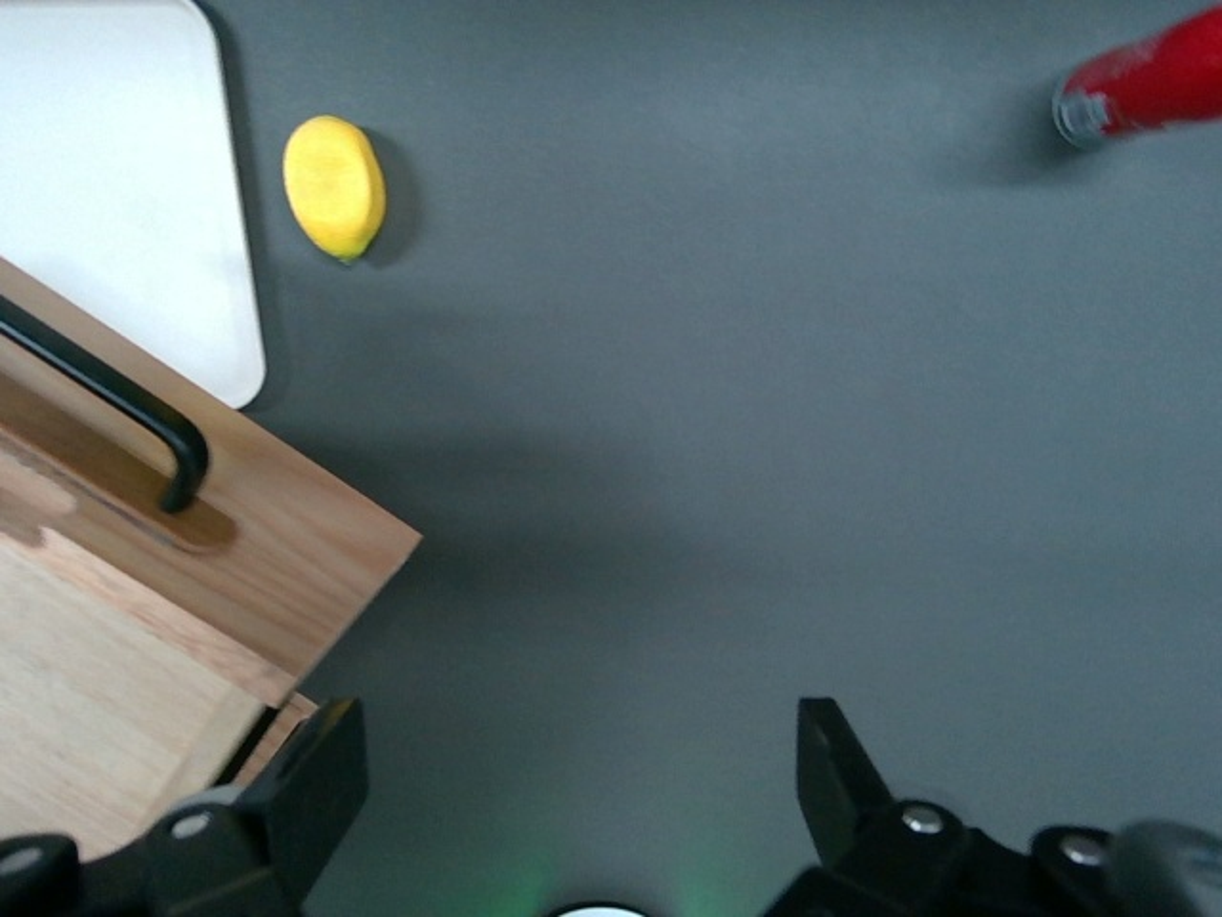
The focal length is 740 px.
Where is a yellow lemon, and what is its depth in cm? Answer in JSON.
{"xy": [335, 188], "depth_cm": 44.7}
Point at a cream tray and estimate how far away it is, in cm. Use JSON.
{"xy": [117, 172], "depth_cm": 48.5}
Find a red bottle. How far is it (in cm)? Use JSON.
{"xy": [1148, 85], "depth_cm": 37.5}
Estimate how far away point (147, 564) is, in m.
0.25
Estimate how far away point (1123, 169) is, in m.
0.47
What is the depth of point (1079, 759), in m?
0.60
